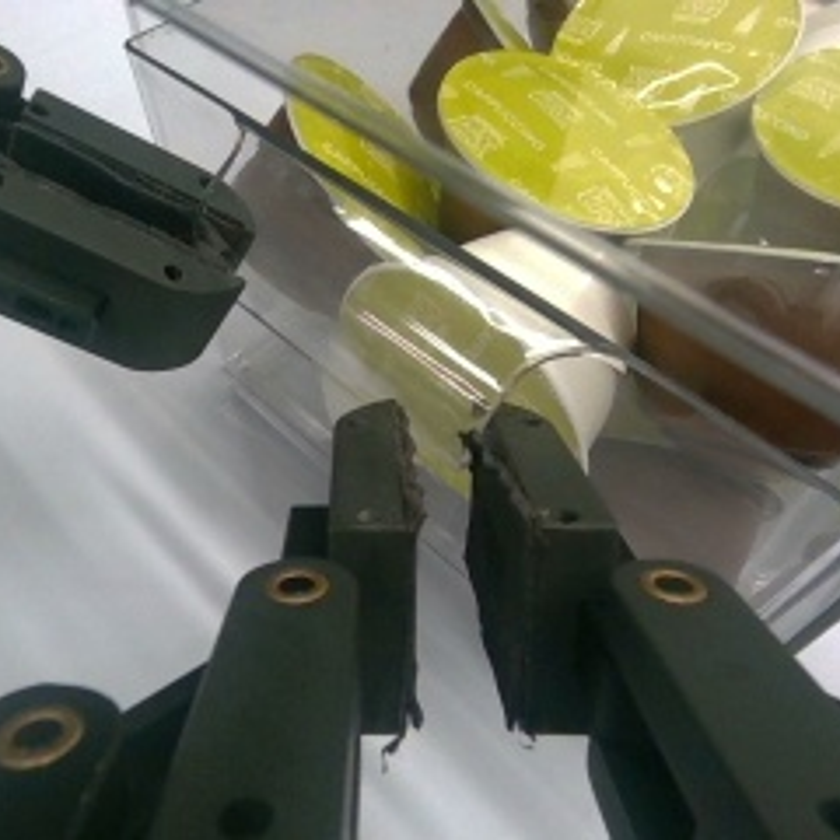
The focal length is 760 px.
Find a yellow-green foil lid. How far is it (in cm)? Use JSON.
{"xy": [544, 124], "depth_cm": 13.9}
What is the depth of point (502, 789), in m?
0.160
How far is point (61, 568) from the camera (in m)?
0.193
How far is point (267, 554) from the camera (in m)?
0.194
